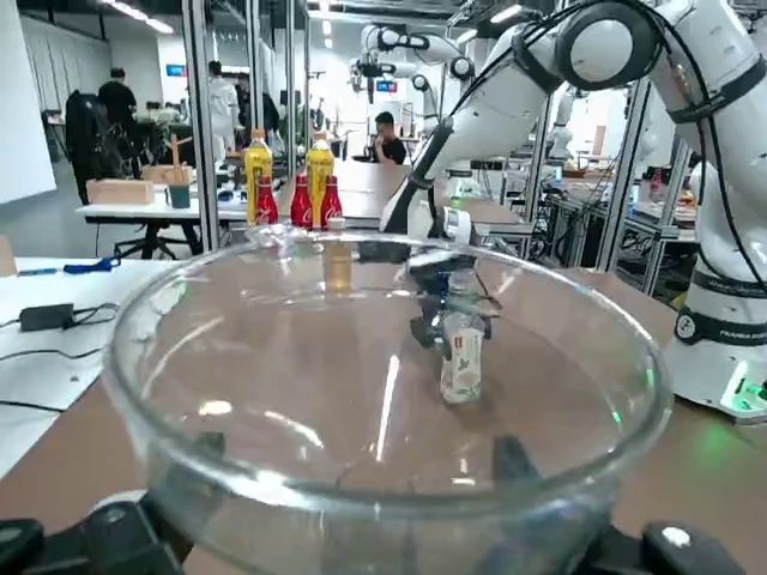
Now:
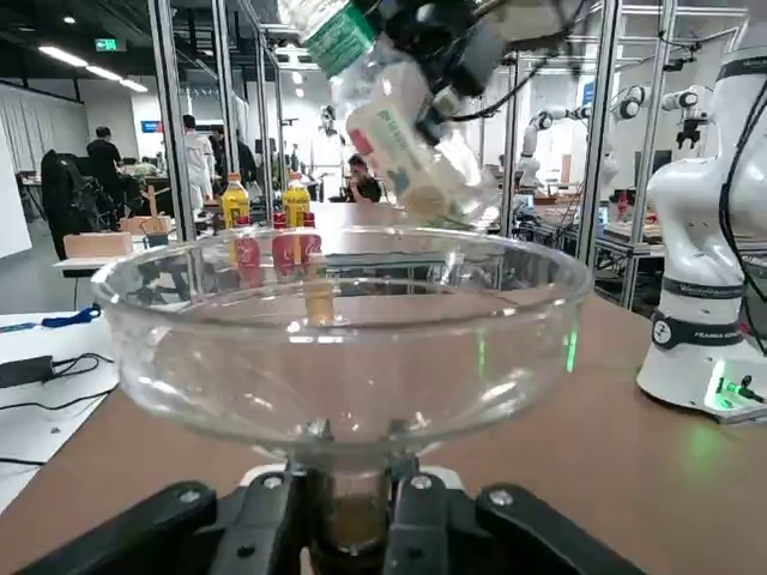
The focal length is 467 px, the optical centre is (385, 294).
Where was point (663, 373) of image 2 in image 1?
[682, 368]
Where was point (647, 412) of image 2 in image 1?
hidden
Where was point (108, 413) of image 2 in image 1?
hidden
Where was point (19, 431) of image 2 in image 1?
[41, 377]
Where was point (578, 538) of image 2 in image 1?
on the gripper
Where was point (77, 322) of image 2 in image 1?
[98, 270]
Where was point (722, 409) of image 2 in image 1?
[738, 409]
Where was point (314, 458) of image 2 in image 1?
on the gripper
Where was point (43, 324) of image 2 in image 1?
[65, 270]
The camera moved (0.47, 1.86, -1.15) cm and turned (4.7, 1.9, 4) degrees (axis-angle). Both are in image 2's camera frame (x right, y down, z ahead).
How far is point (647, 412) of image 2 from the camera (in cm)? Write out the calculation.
Same point in image 1: hidden, so can't triangulate
Depth by eye ≈ 74.1 cm
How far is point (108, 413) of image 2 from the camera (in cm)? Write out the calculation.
Same point in image 1: hidden, so can't triangulate
Depth by eye ≈ 75.2 cm
